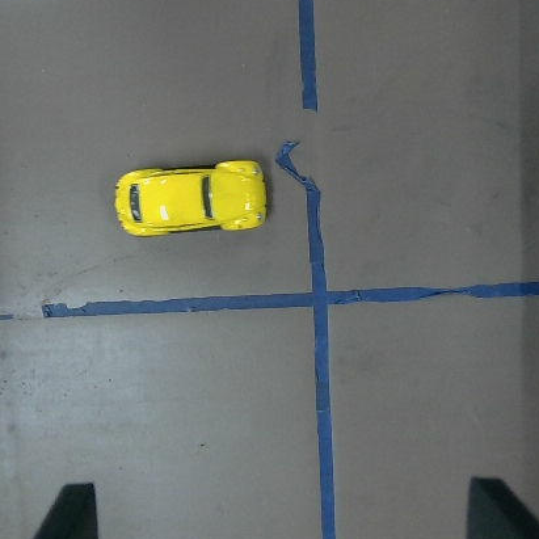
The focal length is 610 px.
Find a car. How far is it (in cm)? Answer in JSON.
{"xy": [223, 196], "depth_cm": 41.7}
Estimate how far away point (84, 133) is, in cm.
44.4
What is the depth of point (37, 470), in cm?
48.2
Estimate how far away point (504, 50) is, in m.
0.409
